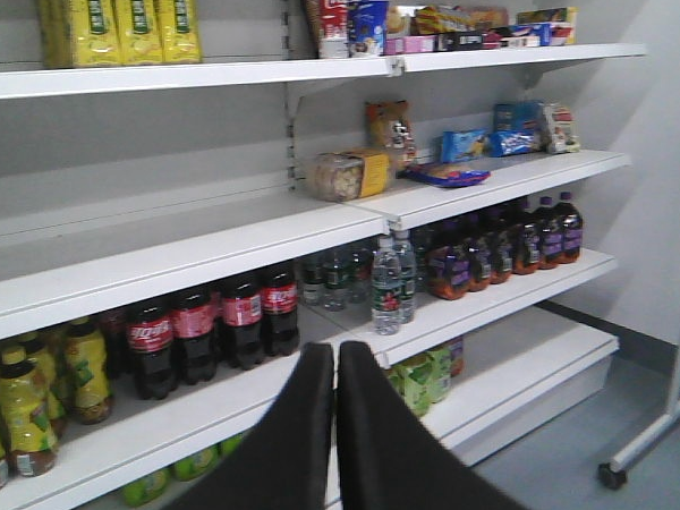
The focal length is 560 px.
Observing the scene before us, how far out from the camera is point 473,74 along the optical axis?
1.645 m

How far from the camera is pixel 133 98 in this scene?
3.516ft

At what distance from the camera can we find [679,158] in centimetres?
166.7

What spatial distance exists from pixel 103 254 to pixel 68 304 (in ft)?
0.600

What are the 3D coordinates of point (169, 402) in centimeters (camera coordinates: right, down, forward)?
(-31.4, 27.2, 103.8)

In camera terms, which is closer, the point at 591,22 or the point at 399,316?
the point at 399,316

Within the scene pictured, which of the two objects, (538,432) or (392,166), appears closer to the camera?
(392,166)

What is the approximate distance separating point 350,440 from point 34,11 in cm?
108.8

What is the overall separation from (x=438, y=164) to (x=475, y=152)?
0.281 meters

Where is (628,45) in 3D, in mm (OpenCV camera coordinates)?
(734, -534, 1435)

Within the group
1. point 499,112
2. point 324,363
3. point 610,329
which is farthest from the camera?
point 610,329

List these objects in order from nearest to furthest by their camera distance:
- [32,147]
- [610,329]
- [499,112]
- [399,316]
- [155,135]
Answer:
1. [32,147]
2. [155,135]
3. [399,316]
4. [499,112]
5. [610,329]

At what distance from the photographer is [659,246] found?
5.825ft

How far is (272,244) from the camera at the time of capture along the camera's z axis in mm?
963

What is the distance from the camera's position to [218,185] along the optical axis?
1.220m

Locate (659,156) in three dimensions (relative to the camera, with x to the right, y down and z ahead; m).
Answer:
(0.963, -0.297, 1.711)

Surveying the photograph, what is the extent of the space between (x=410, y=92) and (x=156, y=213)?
759mm

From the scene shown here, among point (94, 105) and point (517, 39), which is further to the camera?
point (517, 39)

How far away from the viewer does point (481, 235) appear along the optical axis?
143.7 cm

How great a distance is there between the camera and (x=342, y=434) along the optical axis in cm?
10.2

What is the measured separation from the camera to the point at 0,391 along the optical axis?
2.663 ft

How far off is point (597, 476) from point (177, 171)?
1.256 m

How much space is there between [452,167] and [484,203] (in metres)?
0.155
